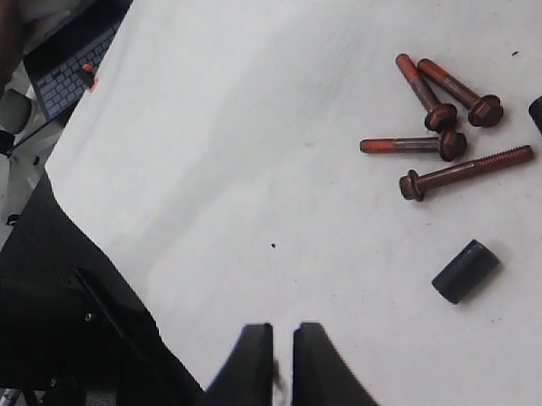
I'd like to know which is nearer the camera: point (33, 56) or point (515, 68).

point (515, 68)

What's the range from the camera to point (483, 363)?

0.276 meters

Range to point (496, 222)?

0.293 meters

Point (500, 188) — depth?

0.298 meters

So how far away from us is point (143, 372) in this picture?

0.451 meters

Please tell me the depth of point (383, 393) as seen from the camera.

0.306 meters

need distance point (383, 393) to point (500, 188)

0.135 meters

